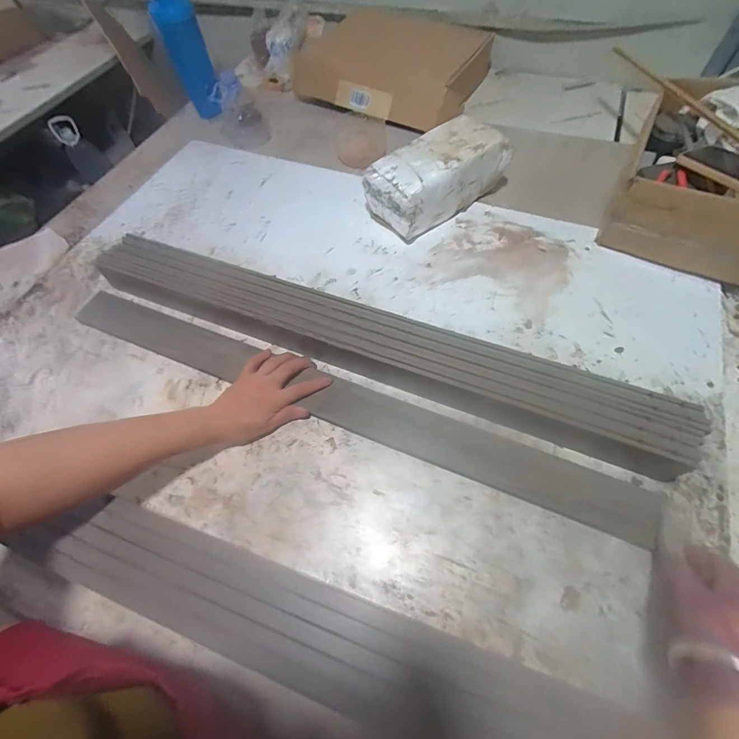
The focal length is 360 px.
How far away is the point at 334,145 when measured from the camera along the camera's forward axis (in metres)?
0.790

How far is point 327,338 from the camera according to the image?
491mm

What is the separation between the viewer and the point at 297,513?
43.1cm

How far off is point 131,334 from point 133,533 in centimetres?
33.9

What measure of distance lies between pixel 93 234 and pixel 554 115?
1054 mm

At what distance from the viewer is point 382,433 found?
476 mm

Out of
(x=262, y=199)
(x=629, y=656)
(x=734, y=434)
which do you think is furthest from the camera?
(x=262, y=199)

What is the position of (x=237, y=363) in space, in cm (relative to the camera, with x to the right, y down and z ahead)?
(-19.4, -0.9, 53.1)

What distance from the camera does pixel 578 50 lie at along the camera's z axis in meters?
0.869

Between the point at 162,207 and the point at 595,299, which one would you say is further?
the point at 162,207

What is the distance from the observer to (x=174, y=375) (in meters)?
0.536

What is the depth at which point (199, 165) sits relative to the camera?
0.811 metres

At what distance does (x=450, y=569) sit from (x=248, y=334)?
428 millimetres

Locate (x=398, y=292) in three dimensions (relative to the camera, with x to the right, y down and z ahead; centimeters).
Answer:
(4.9, -12.8, 59.9)

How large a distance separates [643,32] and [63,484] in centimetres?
132.6

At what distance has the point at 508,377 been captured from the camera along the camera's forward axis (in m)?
0.444

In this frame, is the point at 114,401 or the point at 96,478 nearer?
the point at 96,478

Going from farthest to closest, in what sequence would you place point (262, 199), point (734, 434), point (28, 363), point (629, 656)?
point (262, 199)
point (28, 363)
point (734, 434)
point (629, 656)

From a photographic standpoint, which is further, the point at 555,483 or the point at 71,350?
the point at 71,350

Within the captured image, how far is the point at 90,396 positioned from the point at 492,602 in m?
0.587

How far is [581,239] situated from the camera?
626mm

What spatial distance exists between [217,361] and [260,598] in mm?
330

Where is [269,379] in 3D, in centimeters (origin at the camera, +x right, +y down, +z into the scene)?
(-13.3, 1.4, 48.1)
